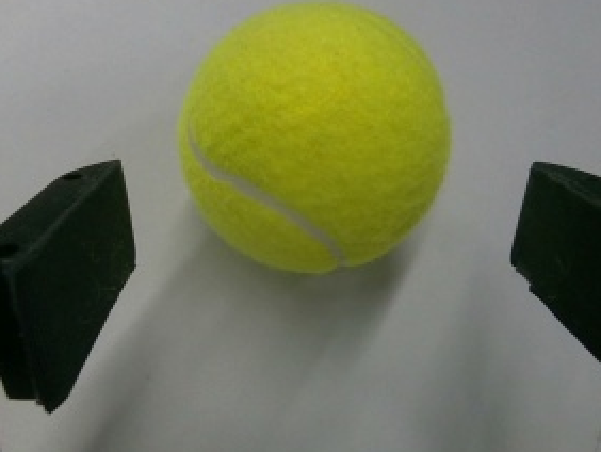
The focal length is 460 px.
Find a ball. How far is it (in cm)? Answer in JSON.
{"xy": [318, 135], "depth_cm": 9.0}
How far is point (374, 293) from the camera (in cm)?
13.8
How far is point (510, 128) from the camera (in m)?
0.18
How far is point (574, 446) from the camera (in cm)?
12.7
